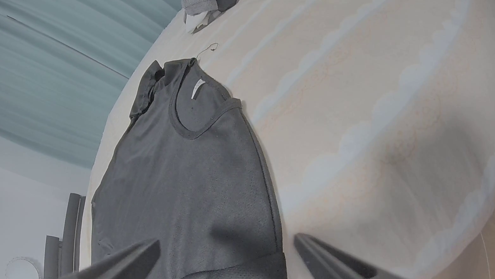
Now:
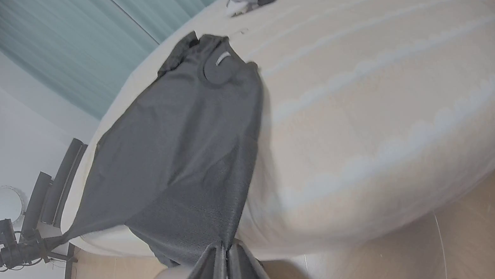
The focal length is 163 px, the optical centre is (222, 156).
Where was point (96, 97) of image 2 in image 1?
[81, 147]
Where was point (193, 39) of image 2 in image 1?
[157, 70]
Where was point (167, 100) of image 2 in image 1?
[147, 154]
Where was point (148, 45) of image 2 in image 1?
[118, 82]
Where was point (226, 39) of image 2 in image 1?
[194, 61]
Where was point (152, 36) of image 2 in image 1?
[120, 73]
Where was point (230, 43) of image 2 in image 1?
[202, 66]
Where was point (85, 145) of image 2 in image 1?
[83, 198]
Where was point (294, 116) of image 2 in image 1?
[339, 185]
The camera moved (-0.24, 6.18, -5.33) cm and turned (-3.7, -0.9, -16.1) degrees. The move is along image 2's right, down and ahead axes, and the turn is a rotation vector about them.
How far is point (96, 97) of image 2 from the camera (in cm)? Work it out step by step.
Match in image 1: (81, 147)
Lens distortion: too large to triangulate
Depth: about 185.3 cm
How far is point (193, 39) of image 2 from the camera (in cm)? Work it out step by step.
Match in image 1: (157, 70)
Lens distortion: too large to triangulate
Depth: about 36.9 cm
